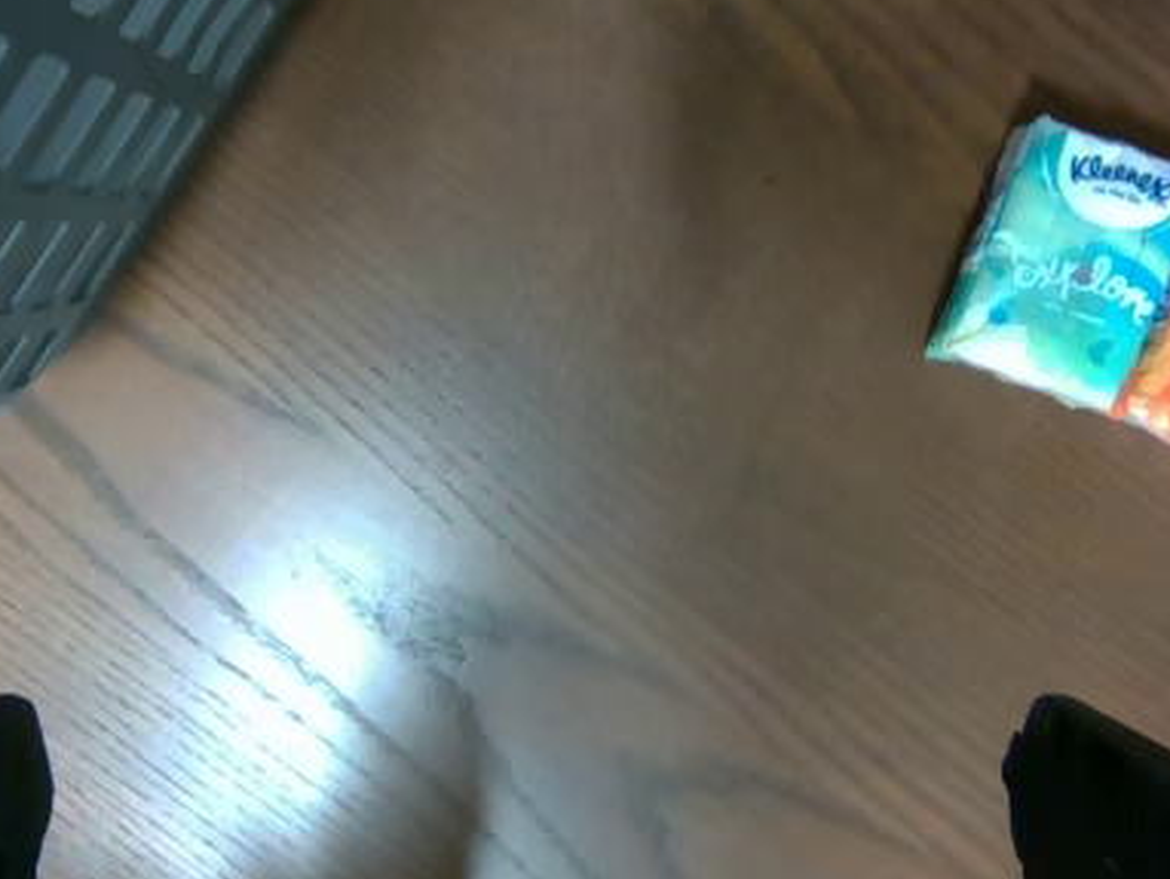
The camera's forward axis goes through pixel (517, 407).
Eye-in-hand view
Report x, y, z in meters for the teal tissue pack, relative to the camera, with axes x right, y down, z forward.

(0.164, -0.058, 0.282)

